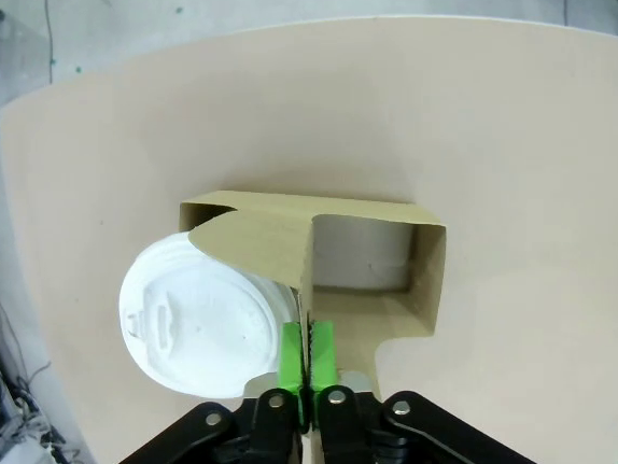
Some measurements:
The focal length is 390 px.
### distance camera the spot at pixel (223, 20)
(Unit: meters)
It's roughly 1.100 m from the lens.

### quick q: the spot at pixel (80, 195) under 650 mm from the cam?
yes

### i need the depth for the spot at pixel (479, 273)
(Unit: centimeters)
Its depth is about 34.5 cm.

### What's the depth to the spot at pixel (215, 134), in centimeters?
Estimated at 32.8 cm.

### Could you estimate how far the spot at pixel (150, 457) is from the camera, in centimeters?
Approximately 8.3 cm.

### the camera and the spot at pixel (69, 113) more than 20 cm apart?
yes

